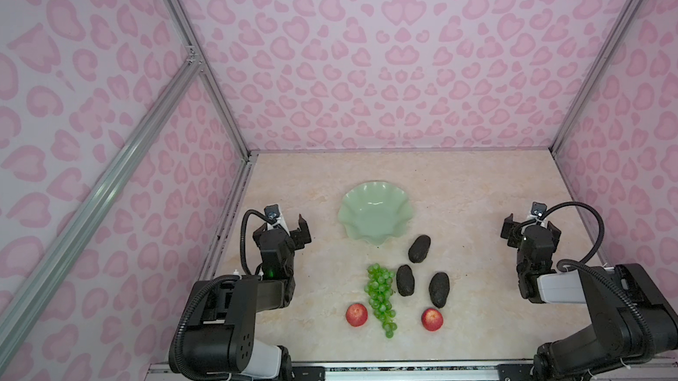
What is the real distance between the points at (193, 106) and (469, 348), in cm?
100.8
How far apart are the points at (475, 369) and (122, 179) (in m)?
0.888
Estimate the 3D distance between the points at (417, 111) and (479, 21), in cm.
33.8
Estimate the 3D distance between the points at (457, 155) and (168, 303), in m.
1.005
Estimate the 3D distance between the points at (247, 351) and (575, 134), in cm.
119.1
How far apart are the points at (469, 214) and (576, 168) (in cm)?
44.4
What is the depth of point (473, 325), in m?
0.835
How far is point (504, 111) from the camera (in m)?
1.143
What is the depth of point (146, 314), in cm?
77.3
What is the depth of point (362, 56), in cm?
98.7
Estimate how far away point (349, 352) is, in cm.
80.4
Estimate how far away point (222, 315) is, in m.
0.505
